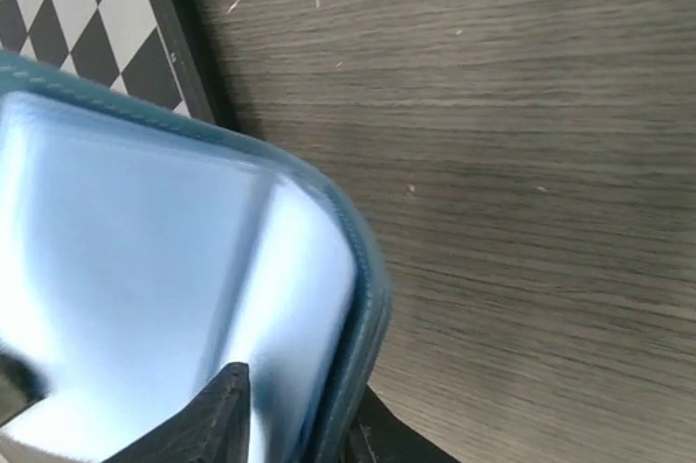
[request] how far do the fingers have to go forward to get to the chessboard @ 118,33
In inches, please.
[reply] 7.4 in
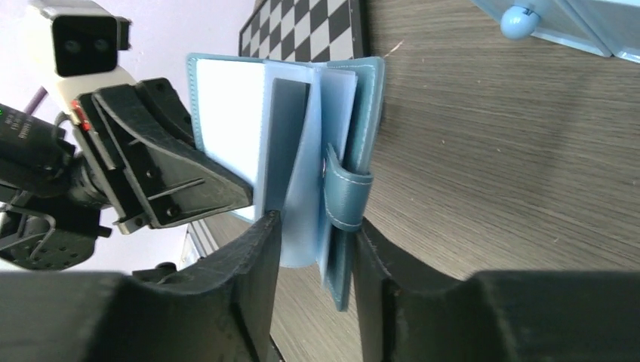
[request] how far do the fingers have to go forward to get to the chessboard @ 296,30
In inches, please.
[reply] 13.5 in
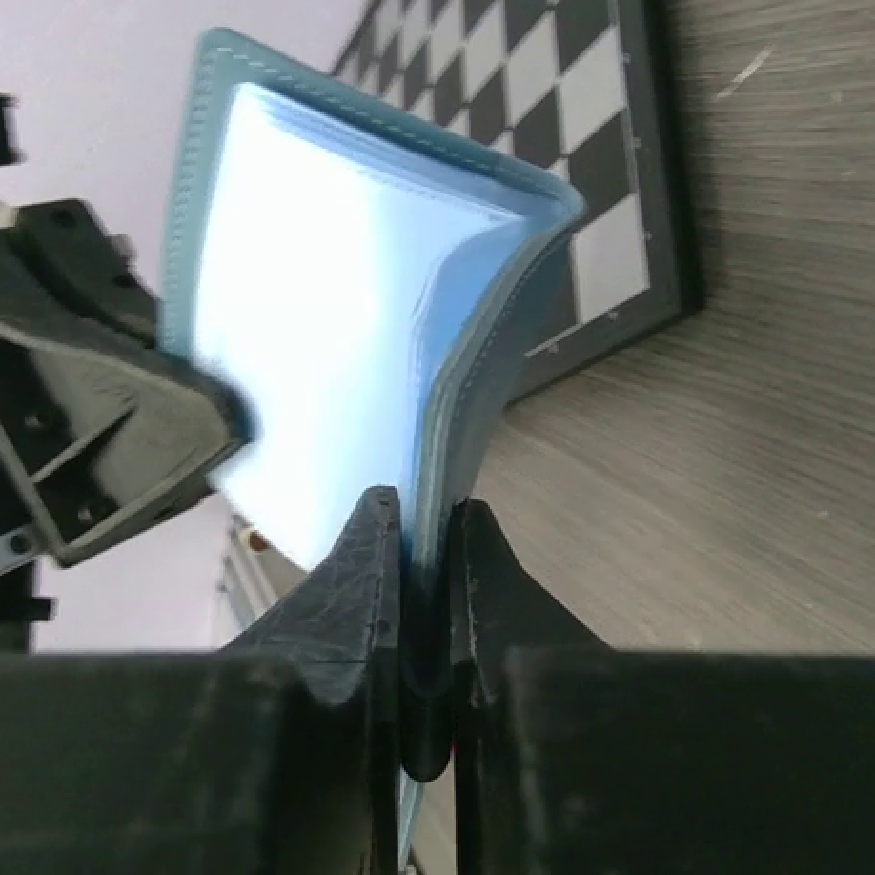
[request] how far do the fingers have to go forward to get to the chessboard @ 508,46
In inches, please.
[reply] 11.1 in
